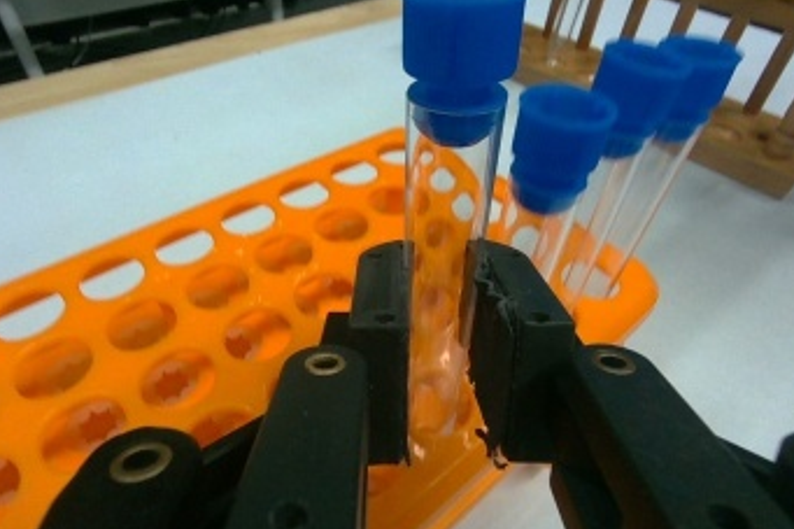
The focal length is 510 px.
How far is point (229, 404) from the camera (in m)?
0.12
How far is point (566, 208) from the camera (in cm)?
8.6
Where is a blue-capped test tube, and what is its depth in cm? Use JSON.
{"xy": [462, 22], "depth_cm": 5.3}
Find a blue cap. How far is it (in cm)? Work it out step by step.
Location: (566, 117)
Edges: (526, 208), (576, 88)
Size in the image = sqrt((576 - 526)^2 + (208 - 88)^2) = 130 px
True size: about 2.2 cm
Depth = focal length * true size / size in the image = 510 * 2.2 / 130 = 8.6 cm
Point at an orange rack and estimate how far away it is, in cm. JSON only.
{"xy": [145, 334], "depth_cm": 14.0}
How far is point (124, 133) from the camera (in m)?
0.29
